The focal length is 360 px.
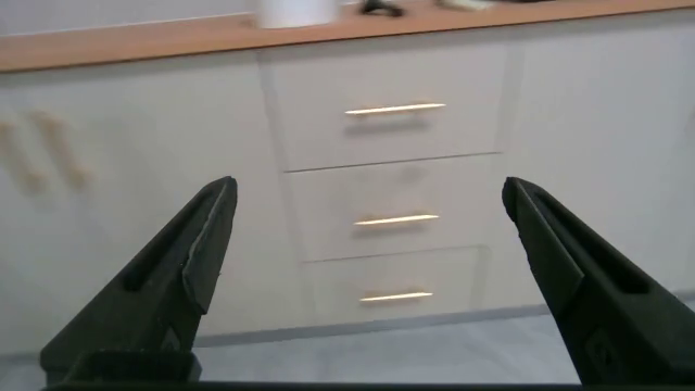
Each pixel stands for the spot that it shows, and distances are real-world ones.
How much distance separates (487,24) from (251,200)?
1.599 feet

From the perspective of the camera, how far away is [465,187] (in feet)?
2.26

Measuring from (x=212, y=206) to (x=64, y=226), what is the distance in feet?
2.49

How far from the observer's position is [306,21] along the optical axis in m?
0.53

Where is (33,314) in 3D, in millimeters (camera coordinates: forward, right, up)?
(811, -720, -269)

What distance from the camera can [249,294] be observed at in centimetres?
80.8

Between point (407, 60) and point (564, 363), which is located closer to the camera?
point (407, 60)

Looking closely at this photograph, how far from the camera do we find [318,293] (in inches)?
32.08

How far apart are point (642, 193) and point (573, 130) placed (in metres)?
0.25

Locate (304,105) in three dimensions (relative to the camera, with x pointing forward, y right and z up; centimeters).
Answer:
(57.6, -6.9, 14.7)

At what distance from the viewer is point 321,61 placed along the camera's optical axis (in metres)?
0.54

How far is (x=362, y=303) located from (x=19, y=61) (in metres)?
0.76

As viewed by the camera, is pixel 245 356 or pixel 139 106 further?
pixel 245 356

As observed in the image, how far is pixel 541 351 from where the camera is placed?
2.846 ft

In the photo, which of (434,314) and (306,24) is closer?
(306,24)

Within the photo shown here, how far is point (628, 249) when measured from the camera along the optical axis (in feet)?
2.71

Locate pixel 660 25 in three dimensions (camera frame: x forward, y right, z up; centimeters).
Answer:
(55.0, 48.7, 26.7)

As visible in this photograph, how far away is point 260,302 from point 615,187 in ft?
2.62

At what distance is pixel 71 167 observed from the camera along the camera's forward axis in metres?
0.61

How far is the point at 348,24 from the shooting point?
1.714 feet

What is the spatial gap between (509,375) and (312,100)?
76.4 centimetres
